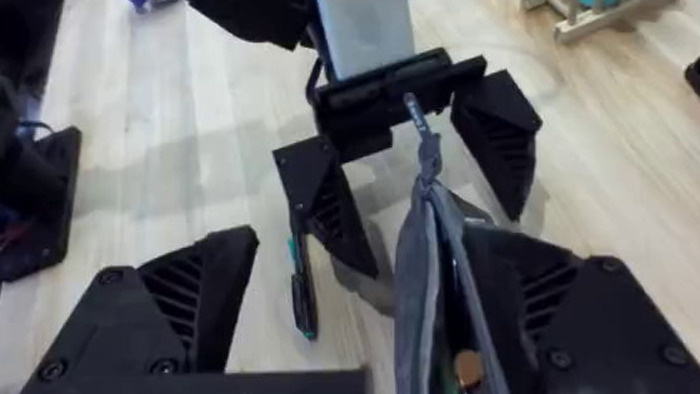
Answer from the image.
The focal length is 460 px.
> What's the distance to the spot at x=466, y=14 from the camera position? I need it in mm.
522mm
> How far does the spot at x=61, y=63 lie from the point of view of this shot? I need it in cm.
70.5cm
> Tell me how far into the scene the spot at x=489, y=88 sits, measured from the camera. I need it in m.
0.314m
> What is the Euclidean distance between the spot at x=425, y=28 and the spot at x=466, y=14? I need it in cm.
4.9cm
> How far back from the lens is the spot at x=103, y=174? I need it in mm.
529mm
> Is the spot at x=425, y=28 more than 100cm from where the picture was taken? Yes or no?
no
